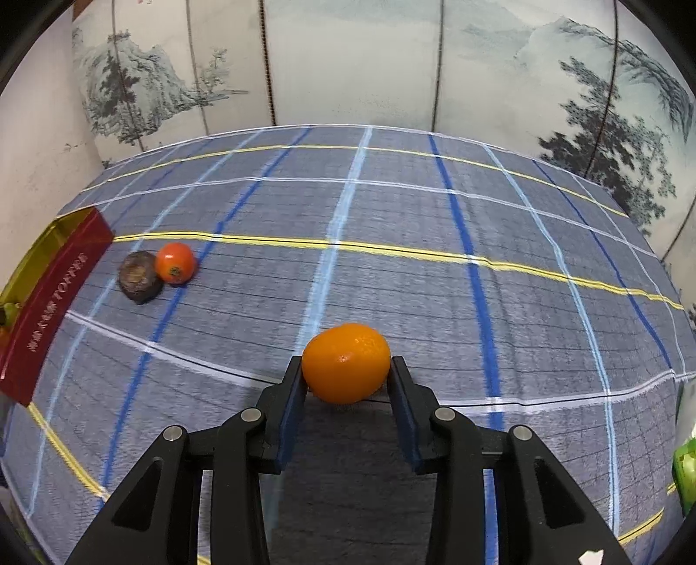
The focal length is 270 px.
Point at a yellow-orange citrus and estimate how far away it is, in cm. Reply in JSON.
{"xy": [346, 363], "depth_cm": 9.9}
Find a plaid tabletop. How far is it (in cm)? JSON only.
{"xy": [435, 209], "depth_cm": 22.9}
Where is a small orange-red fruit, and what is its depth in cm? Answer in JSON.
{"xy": [175, 262], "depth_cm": 15.9}
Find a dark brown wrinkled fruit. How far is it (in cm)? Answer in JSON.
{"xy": [140, 276], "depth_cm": 15.5}
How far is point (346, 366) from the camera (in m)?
0.10
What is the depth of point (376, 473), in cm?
10.0
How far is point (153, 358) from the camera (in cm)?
13.6
